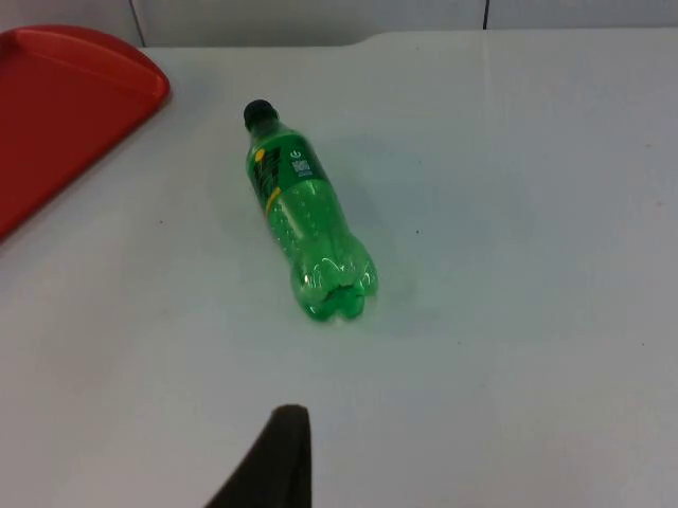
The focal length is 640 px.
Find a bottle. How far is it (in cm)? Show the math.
Pixel: (333, 267)
Endpoints: (270, 226), (335, 193)
Apparent span = √((335 − 270)² + (226 − 193)²) = 73 px
Actual span ≈ 5.5 cm
Distance from the camera = focal length × actual span ÷ apparent span = 640 × 5.5 ÷ 73 = 48.2 cm
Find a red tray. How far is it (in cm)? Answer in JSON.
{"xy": [78, 89], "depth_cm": 67.8}
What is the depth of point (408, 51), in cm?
69.8
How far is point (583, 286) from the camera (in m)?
0.48
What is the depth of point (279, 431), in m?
0.10
